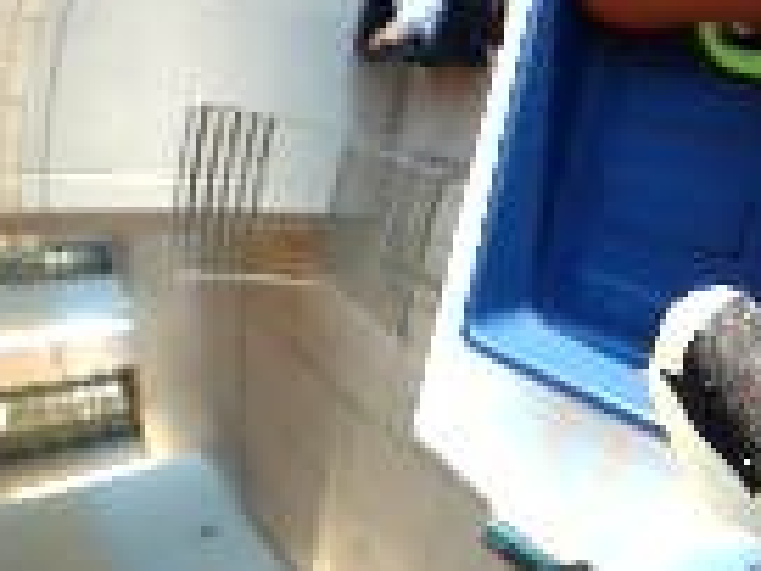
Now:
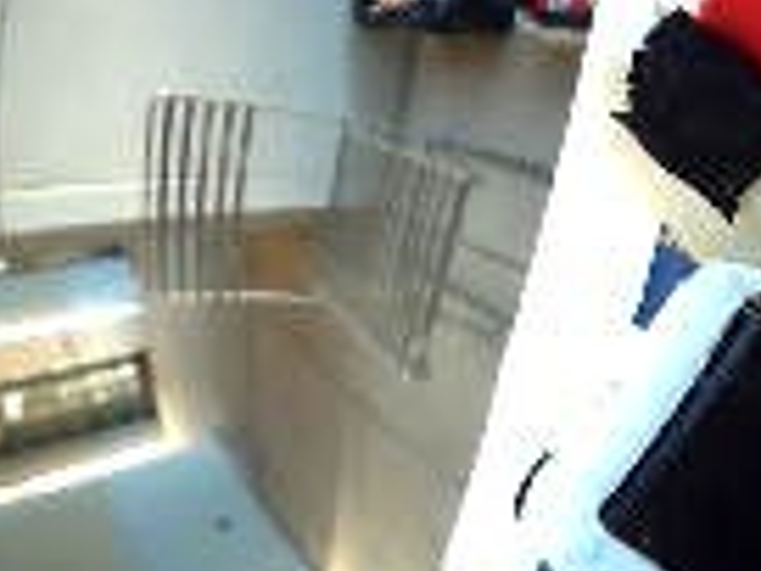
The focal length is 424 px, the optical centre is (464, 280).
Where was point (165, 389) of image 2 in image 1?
[152, 405]
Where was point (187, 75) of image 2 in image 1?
[218, 90]
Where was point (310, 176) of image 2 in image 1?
[314, 182]
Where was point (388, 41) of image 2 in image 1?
[385, 70]
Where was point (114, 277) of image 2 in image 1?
[107, 293]
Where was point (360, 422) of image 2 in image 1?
[348, 420]
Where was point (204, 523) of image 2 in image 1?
[189, 531]
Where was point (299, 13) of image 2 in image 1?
[310, 46]
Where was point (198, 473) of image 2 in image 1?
[185, 483]
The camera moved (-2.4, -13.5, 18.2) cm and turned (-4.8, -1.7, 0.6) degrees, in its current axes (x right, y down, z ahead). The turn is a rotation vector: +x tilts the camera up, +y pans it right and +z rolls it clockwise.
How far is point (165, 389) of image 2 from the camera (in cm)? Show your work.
Match in image 1: (152, 405)
Lens distortion: too large to triangulate
Depth: about 386.9 cm
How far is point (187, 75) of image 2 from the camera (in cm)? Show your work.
Match in image 1: (218, 90)
Lens distortion: too large to triangulate
Depth: about 86.9 cm
